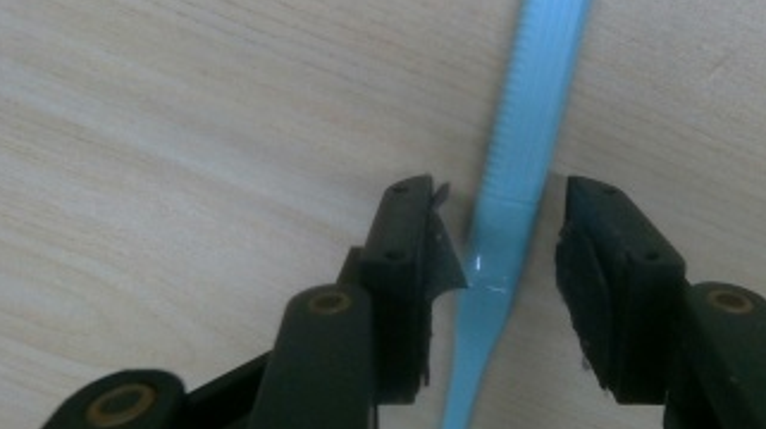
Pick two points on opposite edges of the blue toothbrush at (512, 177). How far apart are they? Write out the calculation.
True size: about 1.2 cm
Opposite edges: (486, 171), (542, 185)
Size in the image = sqrt((542 - 486)^2 + (185 - 171)^2) = 58 px
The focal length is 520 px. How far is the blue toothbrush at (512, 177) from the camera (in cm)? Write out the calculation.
Distance from the camera = focal length * true size / size in the image = 520 * 1.2 / 58 = 10.8 cm
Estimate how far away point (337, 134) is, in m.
0.113
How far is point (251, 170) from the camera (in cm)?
11.6
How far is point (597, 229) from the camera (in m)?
0.078
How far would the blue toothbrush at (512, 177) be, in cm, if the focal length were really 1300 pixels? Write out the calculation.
Distance from the camera = focal length * true size / size in the image = 1300 * 1.2 / 58 = 26.9 cm
